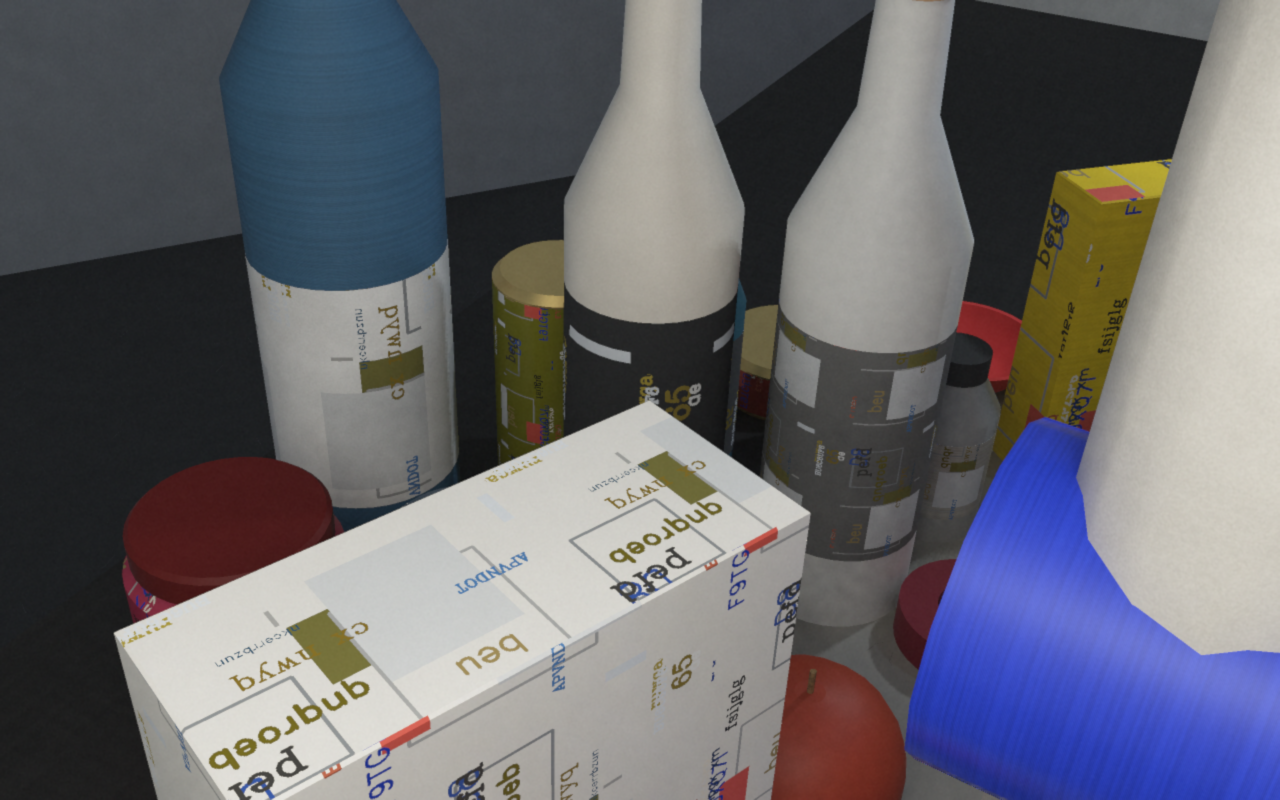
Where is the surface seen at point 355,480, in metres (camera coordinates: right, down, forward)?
(-0.130, 0.037, 0.588)

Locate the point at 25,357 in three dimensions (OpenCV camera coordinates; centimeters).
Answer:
(-115.2, -8.0, 240.5)

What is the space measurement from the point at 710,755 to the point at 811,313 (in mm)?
216

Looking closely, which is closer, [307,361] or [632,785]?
[632,785]

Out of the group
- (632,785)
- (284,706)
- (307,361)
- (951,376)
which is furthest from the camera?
(951,376)

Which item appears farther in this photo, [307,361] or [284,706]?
[307,361]

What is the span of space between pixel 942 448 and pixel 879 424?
98 millimetres

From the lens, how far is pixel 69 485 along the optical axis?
6.860ft

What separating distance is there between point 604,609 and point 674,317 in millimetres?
245

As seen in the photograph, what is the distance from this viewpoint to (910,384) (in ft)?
1.729

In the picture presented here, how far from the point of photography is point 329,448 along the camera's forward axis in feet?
1.898

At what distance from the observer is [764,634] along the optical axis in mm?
346

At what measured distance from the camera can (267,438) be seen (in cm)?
221.8

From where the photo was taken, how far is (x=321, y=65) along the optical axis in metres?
0.489

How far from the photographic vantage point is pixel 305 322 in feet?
1.782

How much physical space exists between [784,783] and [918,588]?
0.173m

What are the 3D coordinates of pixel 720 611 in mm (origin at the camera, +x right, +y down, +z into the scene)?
(20, 54, 326)

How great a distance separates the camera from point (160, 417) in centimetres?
225.9

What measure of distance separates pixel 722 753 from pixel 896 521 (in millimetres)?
233

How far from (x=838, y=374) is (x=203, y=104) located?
2.442 m

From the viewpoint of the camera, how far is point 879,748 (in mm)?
458

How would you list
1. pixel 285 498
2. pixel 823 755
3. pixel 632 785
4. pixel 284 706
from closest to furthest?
pixel 284 706, pixel 632 785, pixel 823 755, pixel 285 498

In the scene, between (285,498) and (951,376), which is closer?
(285,498)
